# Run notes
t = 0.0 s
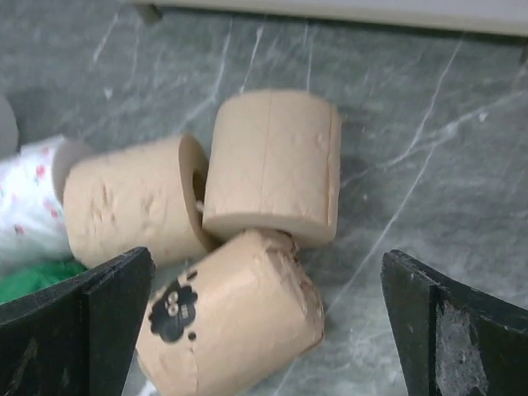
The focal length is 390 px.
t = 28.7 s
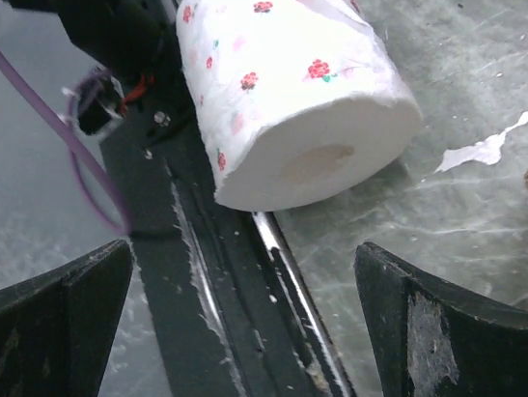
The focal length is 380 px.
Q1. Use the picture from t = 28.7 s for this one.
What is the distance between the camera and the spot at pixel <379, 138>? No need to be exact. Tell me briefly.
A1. Depth: 0.19 m.

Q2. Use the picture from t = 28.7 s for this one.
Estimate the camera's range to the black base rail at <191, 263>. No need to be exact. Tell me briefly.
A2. About 0.28 m from the camera.

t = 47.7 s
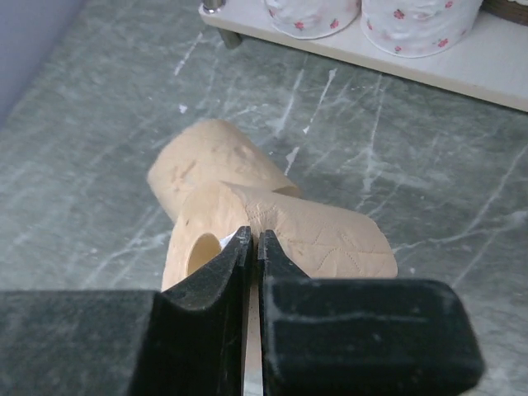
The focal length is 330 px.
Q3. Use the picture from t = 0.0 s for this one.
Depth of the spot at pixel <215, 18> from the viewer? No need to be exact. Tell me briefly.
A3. About 0.51 m.

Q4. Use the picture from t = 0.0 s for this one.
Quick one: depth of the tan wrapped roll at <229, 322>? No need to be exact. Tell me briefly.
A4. Roughly 0.26 m.

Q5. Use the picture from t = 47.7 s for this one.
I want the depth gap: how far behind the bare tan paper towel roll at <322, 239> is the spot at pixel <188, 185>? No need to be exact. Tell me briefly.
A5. Looks like 0.12 m.

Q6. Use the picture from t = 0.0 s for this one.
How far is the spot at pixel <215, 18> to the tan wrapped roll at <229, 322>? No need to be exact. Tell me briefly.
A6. Looks like 0.40 m.

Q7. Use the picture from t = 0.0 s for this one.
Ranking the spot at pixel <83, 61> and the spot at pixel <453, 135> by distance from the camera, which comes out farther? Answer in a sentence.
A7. That would be the spot at pixel <83, 61>.

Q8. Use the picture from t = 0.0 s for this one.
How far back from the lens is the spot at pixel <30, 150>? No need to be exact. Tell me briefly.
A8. Depth: 0.37 m.

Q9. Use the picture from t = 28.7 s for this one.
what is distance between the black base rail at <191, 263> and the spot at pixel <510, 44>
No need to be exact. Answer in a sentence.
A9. My estimate is 0.25 m.

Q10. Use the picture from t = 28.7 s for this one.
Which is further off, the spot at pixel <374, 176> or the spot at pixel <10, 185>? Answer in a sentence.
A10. The spot at pixel <10, 185> is deeper.

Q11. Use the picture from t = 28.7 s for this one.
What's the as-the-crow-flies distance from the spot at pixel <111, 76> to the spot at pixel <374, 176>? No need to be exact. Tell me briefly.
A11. Just about 0.28 m.

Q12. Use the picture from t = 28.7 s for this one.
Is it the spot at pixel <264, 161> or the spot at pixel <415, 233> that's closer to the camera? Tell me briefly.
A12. The spot at pixel <264, 161>, it seems.

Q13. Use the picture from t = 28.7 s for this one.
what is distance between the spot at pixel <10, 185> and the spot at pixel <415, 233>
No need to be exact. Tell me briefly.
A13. roughly 0.42 m

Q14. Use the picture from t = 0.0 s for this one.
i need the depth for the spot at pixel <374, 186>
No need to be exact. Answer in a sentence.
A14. It's about 0.38 m away.

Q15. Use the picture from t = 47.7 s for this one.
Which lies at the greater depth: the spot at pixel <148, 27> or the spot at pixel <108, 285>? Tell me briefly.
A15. The spot at pixel <148, 27>, by depth.

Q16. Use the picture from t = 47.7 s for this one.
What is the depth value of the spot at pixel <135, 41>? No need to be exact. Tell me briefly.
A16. Close to 0.52 m.

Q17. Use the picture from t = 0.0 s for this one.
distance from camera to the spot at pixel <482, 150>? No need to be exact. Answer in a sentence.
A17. I'd say 0.36 m.

